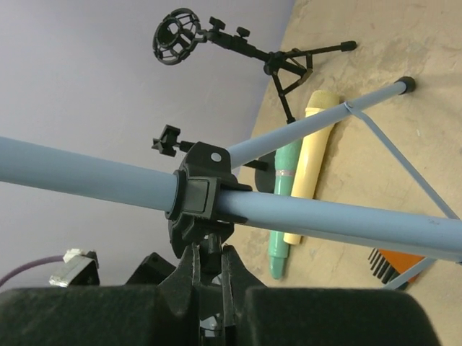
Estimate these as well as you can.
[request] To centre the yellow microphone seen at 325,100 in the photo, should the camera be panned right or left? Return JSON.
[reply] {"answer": "right"}
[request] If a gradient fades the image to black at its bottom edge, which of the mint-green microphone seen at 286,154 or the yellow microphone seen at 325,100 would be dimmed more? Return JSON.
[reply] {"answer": "the mint-green microphone"}
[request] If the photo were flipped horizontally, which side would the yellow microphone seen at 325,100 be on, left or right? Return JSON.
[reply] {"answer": "left"}
